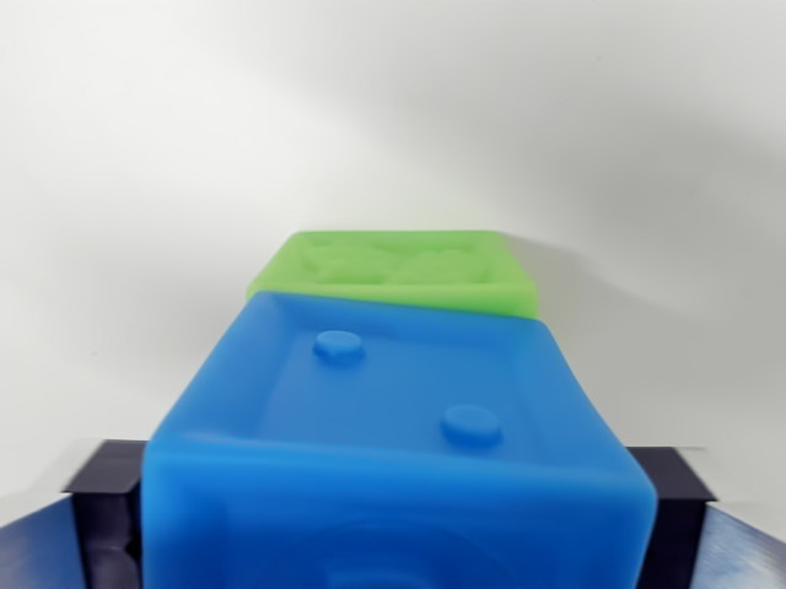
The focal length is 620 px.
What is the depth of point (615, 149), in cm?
15.8
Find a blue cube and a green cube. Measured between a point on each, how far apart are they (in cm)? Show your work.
Blue cube: at (353, 444), depth ~ 7.2 cm
Green cube: at (464, 270), depth ~ 13.4 cm
Difference across the image ~ 3.0 cm
Depth difference = 13.4 - 7.2 = 6.2 cm
Straight-line distance = sqrt(difference across the image**2 + depth difference**2) = sqrt(3.0**2 + 6.2**2) = 6.9 cm
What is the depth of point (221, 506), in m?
0.07
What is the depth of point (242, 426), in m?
0.07
